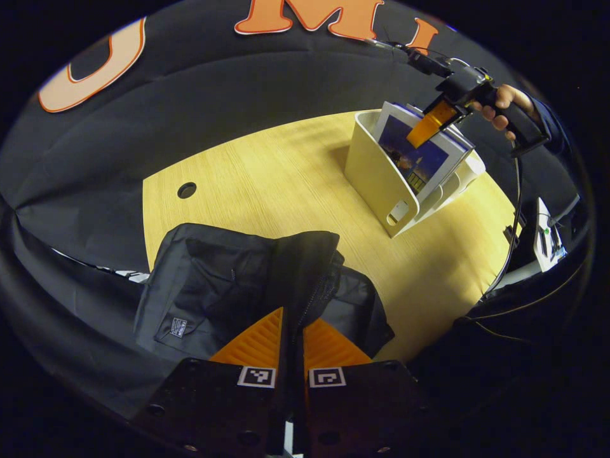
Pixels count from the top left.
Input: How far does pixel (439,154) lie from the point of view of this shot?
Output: 10.6 inches.
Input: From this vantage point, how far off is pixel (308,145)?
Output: 22.8 inches.
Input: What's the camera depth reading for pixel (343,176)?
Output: 20.8 inches.
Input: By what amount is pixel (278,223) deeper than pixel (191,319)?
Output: 7.0 inches.
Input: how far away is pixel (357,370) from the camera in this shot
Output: 2.5 inches.
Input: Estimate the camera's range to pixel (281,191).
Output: 19.6 inches.
